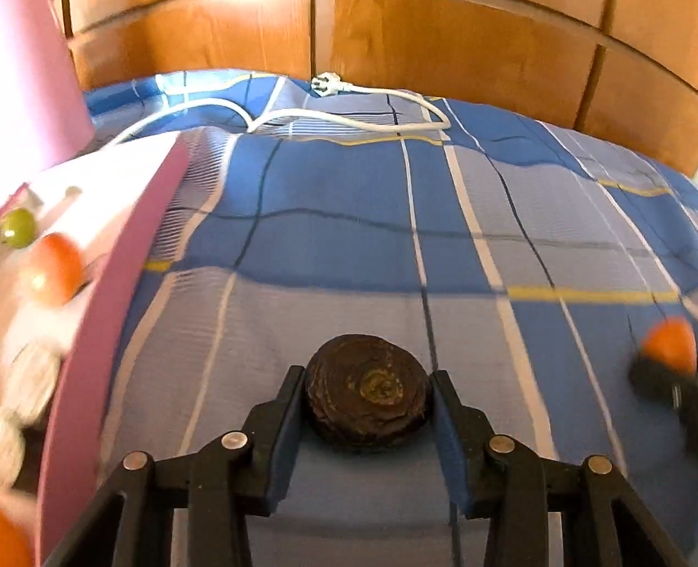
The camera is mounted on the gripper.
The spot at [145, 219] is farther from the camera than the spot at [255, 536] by 76 millimeters.
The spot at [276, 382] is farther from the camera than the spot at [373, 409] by 26 millimeters.
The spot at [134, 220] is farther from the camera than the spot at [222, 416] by 34 millimeters.
